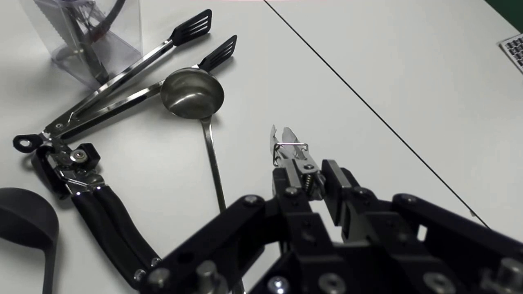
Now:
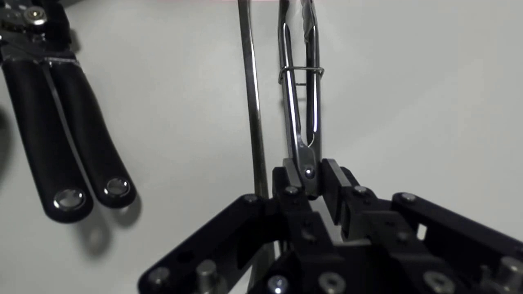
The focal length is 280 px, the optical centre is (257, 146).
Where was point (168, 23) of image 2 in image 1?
[161, 151]
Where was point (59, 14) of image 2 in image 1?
[93, 152]
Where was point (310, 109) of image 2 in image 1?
hidden
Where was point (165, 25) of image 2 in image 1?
[159, 153]
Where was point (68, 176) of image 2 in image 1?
[133, 262]
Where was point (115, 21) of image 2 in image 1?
[123, 149]
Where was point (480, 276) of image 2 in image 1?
on the gripper
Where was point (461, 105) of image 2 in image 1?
hidden
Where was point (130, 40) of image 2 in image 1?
[137, 163]
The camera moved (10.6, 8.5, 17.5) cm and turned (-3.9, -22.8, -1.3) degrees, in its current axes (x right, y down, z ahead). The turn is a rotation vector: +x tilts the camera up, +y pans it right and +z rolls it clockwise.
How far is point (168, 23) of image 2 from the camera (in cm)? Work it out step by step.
Match in image 1: (161, 151)
Lens distortion: small
Without the rotation = (161, 151) rotated by (3.9, 22.8, 1.3) degrees = (276, 131)
Shift in x = 276 - 168 = 108 px
Pixels from centre = 276 - 257 = 19 px
Depth = (focal length * move right - pixels from centre * move ahead) / shift = (280 * 10.6 - 19 * 17.5) / 108 = (2968 - 332.5) / 108 = 2635.5 / 108 = 24.4 cm
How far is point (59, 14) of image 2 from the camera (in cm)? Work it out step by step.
Match in image 1: (93, 152)
Lens distortion: small
Without the rotation = (93, 152) rotated by (3.9, 22.8, 1.3) degrees = (220, 131)
Shift in x = 220 - 59 = 161 px
Pixels from centre = 220 - 257 = -37 px
Depth = (focal length * move right - pixels from centre * move ahead) / shift = (280 * 10.6 - (-37) * 17.5) / 161 = (2968 - (-647.5)) / 161 = 3615.5 / 161 = 22.5 cm
